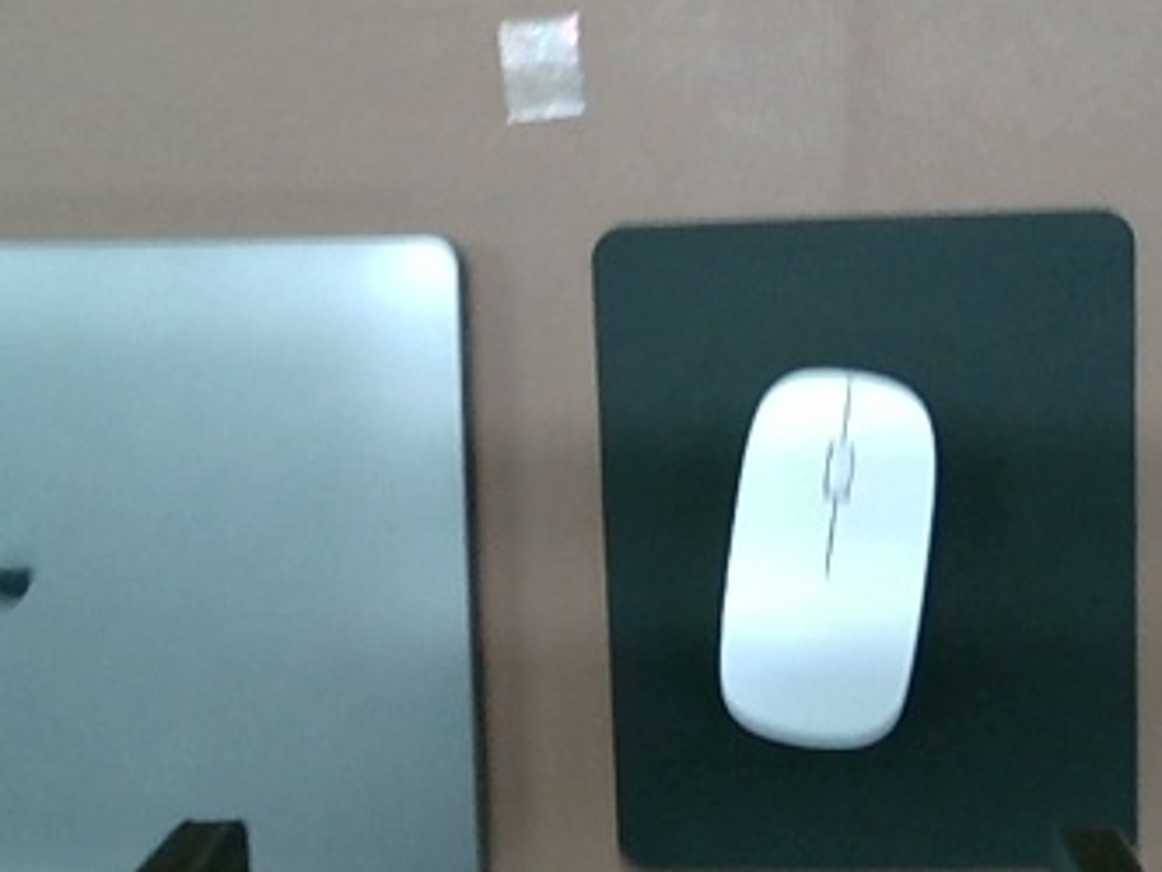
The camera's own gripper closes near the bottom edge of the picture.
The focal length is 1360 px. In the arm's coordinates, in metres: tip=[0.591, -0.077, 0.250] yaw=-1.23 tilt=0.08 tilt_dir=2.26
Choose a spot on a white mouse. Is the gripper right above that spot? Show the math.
White mouse: pixel (841, 450)
Where the gripper would land: (766, 461)
Gap right in the image ~ 0.022 m
Gap up in the image ~ 0.003 m
Image right, in the arm's axes = (cos(yaw), sin(yaw)) = (cos(-1.23), sin(-1.23)) = (0.334, -0.942)
Image up, in the arm's axes = (-sin(yaw), cos(yaw)) = (0.942, 0.334)
Move = gap right * image right + gap up * image up = 0.022 * (0.334, -0.942) + 0.003 * (0.942, 0.334) = (0.010, -0.020) m
New position = tip + move = (0.591, -0.077) + (0.010, -0.020) = (0.601, -0.097) m
Distance to move = sqrt(0.010**2 + (-0.020)**2) = 0.022 m
Lined up (within 0.02 m)? 0.022 >= 0.02, so no
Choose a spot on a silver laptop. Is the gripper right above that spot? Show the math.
Silver laptop: pixel (33, 555)
Where the gripper would land: (766, 461)
Gap right in the image ~ -0.230 m
Gap up in the image ~ -0.030 m
Image right, in the arm's axes = (cos(yaw), sin(yaw)) = (cos(-1.23), sin(-1.23)) = (0.334, -0.942)
Image up, in the arm's axes = (-sin(yaw), cos(yaw)) = (0.942, 0.334)
Move = gap right * image right + gap up * image up = -0.230 * (0.334, -0.942) + (-0.030) * (0.942, 0.334) = (-0.105, 0.207) m
New position = tip + move = (0.591, -0.077) + (-0.105, 0.207) = (0.486, 0.130) m
Distance to move = sqrt((-0.105)**2 + 0.207**2) = 0.232 m
Lined up (within 0.02 m)? 0.232 >= 0.02, so no
